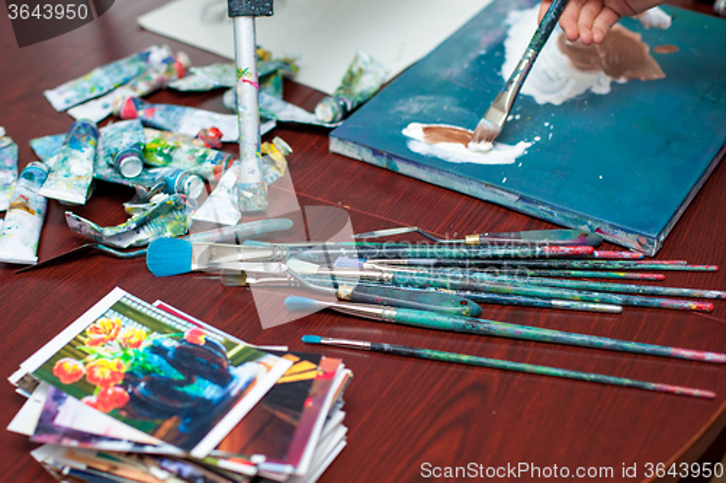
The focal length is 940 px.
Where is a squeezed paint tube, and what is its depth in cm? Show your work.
Position in the image: (141, 224)
Edge pixels: (71, 229), (196, 206)
Apparent span = √((196 − 71)² + (229 − 206)²) = 127 px
Physical span ≈ 8.1 cm
Depth = focal length × physical span / apparent span = 940 × 8.1 / 127 = 60.0 cm
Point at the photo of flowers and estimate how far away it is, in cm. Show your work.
Position in the image: (161, 373)
Edge pixels: (51, 356), (263, 393)
Apparent span = √((263 − 51)² + (393 − 356)²) = 215 px
Physical span ≈ 11.1 cm
Depth = focal length × physical span / apparent span = 940 × 11.1 / 215 = 48.5 cm
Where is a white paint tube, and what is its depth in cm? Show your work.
Position in the image: (102, 79)
Edge pixels: (50, 102), (163, 51)
Apparent span = √((163 − 50)² + (102 − 51)²) = 124 px
Physical span ≈ 9.8 cm
Depth = focal length × physical span / apparent span = 940 × 9.8 / 124 = 74.3 cm
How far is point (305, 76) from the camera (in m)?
0.756
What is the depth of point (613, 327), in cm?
53.1
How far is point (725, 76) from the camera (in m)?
0.716
